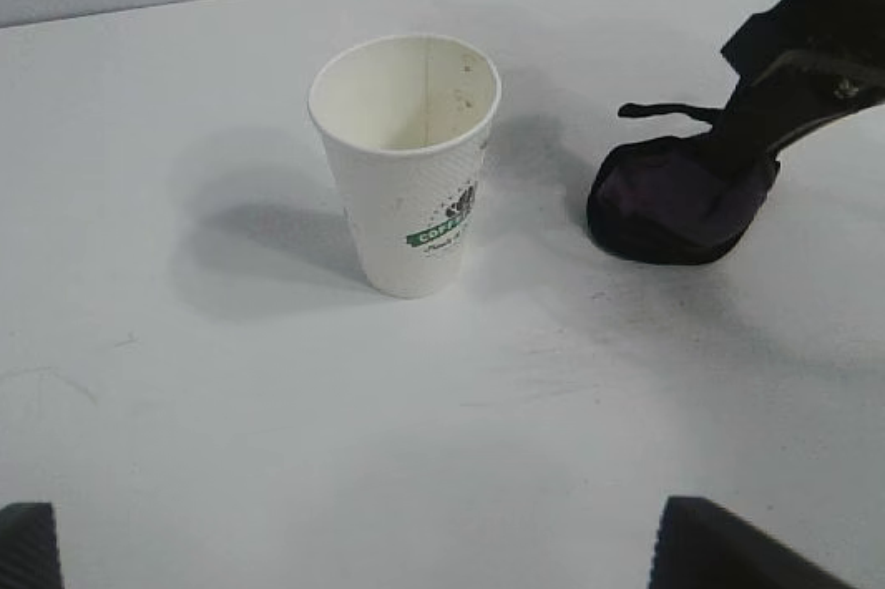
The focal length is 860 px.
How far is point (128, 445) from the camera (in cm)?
43.6
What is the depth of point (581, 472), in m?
0.41
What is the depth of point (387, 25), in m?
0.65
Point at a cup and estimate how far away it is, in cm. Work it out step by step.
Pixel: (404, 107)
Opposite edges: (363, 271), (418, 35)
Span in pixels = √((418 − 363)² + (271 − 35)²) = 242 px
Actual span ≈ 12.5 cm
Depth = focal length × actual span ÷ span in pixels = 860 × 12.5 ÷ 242 = 44.4 cm
